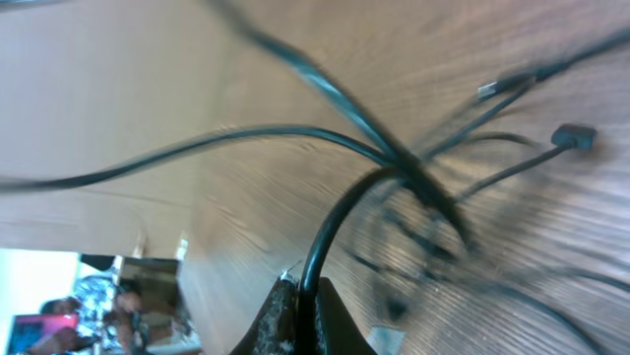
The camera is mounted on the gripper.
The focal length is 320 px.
Pick the nearer of the spot at (x=57, y=321) and the spot at (x=90, y=306). Reply in plain English.
Answer: It's the spot at (x=57, y=321).
Depth of the spot at (x=610, y=300) from the viewer (centimetres)? Reply in plain English.
Answer: Roughly 15.6 centimetres from the viewpoint.
The spot at (x=159, y=283) is how far from the camera (centimetres)? Reply in plain English.
Answer: About 350.4 centimetres.
Verify: the spot at (x=124, y=177) has smaller depth from the camera than the spot at (x=469, y=108). Return a boolean.
Answer: false
What distance separates the spot at (x=159, y=283) from the spot at (x=469, y=108) (centimetres)? Reply in plain English.
Answer: Just about 392.9 centimetres.
If you measured straight from the spot at (x=610, y=300) to the spot at (x=217, y=177) with a ruler, what would you get (centimetres)? Reply in plain English.
Answer: Somewhere around 66.4 centimetres.
What's the distance to the spot at (x=217, y=177) from the camera position (centimetres)? Reply in plain English.
Answer: Roughly 71.2 centimetres.
